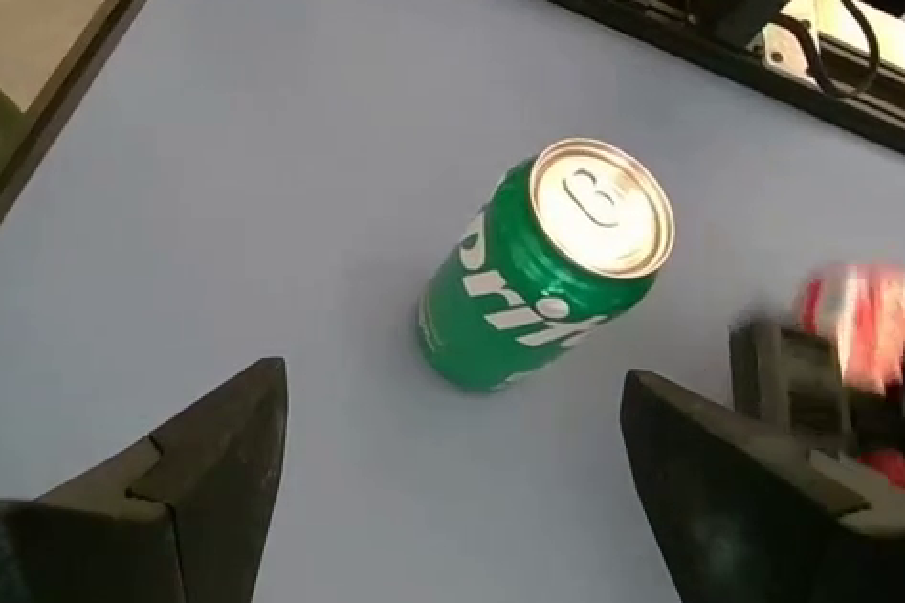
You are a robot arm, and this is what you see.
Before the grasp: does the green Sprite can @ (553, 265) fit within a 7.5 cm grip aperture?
Yes
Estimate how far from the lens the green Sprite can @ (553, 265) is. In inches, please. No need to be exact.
I'd say 8 in.
